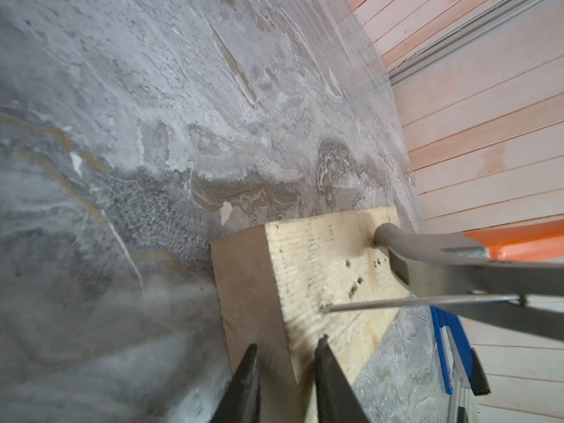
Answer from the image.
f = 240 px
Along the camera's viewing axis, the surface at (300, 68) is 0.23 metres out.
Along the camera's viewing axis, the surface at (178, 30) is 0.13 metres out.
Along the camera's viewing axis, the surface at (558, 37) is 0.48 metres out.
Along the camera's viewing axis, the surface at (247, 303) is 0.10 metres out.
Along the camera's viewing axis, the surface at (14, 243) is 0.07 metres out.
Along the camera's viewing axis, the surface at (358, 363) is 0.12 metres out.
